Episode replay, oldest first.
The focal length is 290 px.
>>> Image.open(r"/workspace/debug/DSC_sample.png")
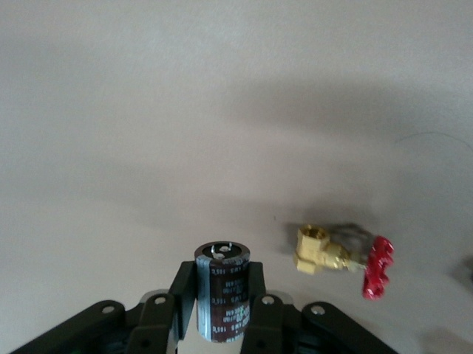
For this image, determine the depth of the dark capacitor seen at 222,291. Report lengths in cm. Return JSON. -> {"result_cm": 14.4}
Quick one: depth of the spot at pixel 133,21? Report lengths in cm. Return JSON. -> {"result_cm": 22.1}
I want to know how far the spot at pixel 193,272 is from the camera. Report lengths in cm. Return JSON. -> {"result_cm": 15.4}
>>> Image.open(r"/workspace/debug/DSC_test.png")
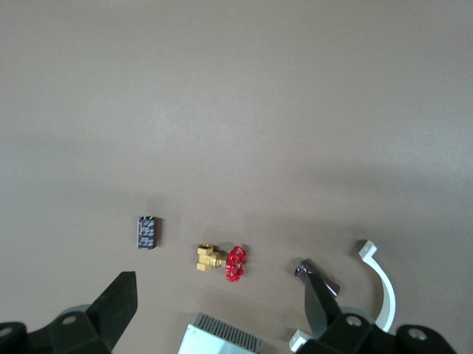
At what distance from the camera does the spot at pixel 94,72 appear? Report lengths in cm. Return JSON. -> {"result_cm": 44.7}
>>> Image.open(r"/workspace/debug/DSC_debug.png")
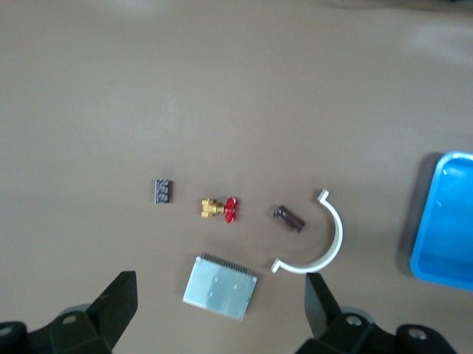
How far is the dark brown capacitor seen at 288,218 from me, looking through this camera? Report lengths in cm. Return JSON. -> {"result_cm": 57.5}
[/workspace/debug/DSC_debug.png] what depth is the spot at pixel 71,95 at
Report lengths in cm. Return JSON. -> {"result_cm": 59.5}
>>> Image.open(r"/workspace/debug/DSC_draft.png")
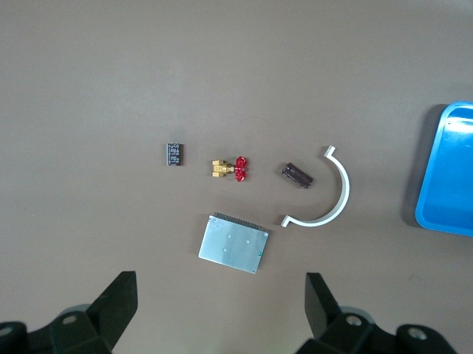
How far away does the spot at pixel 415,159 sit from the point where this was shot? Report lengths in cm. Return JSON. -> {"result_cm": 60.4}
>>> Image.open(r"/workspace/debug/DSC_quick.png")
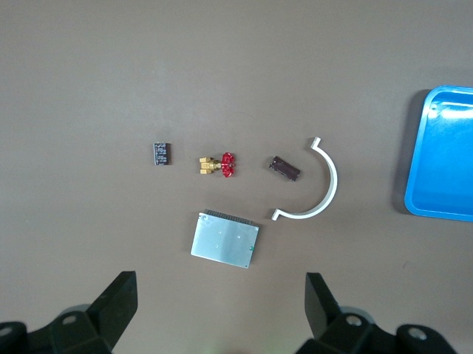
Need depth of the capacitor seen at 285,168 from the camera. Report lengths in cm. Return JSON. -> {"result_cm": 59.9}
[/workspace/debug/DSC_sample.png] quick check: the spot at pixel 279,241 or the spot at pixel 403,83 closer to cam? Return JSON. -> {"result": "spot at pixel 403,83"}
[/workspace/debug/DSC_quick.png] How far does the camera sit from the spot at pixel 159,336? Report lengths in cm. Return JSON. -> {"result_cm": 70.3}
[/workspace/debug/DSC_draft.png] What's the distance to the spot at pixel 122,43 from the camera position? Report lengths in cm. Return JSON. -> {"result_cm": 59.7}
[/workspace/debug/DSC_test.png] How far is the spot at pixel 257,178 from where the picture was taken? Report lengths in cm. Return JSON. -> {"result_cm": 42.8}
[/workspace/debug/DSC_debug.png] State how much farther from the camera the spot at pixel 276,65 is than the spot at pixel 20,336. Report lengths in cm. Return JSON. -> {"result_cm": 47.4}
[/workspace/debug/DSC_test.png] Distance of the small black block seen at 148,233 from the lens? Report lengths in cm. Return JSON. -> {"result_cm": 43.4}
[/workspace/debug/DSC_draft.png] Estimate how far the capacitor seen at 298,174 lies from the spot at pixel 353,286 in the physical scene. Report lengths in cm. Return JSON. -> {"result_cm": 29.7}
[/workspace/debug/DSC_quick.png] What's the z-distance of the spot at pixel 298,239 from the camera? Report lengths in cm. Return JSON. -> {"result_cm": 64.7}
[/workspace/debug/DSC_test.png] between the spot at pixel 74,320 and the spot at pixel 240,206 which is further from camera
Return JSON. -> {"result": "spot at pixel 240,206"}
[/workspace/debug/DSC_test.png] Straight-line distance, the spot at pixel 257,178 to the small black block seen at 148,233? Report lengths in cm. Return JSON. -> {"result_cm": 18.4}
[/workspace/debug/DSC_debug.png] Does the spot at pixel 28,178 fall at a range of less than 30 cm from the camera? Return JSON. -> {"result": false}
